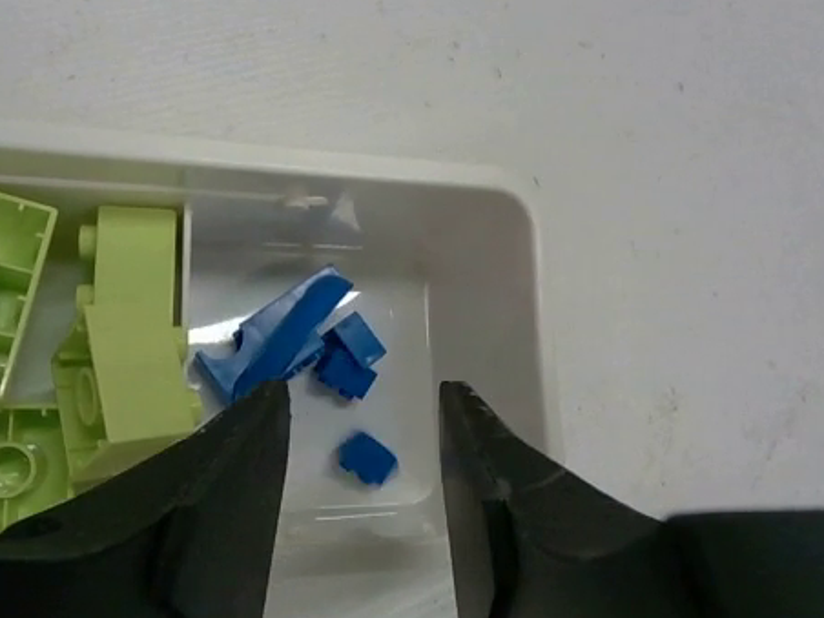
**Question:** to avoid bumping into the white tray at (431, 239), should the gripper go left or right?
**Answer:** Left

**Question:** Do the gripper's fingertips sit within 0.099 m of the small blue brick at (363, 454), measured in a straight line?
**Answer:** Yes

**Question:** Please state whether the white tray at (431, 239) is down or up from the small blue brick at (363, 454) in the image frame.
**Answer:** Up

